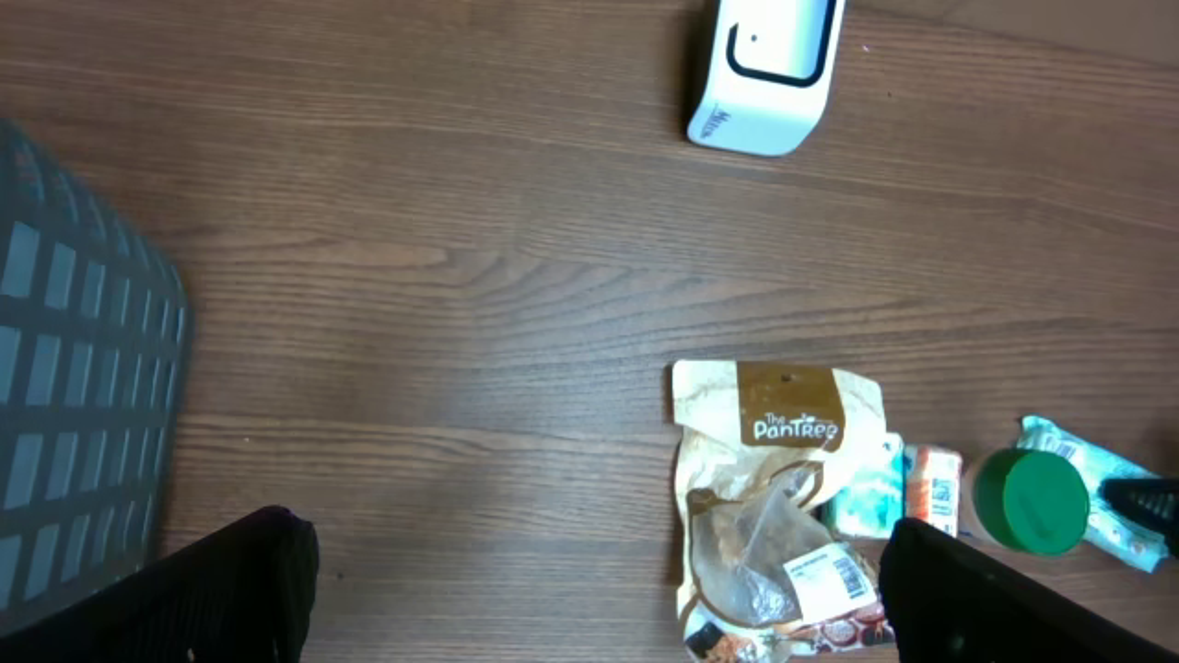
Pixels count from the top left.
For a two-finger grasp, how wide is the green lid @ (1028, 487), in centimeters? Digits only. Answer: 7
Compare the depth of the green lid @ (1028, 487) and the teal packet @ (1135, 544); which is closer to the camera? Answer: green lid
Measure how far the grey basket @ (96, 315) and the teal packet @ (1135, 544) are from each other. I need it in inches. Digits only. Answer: 27
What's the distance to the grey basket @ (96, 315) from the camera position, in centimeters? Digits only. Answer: 26
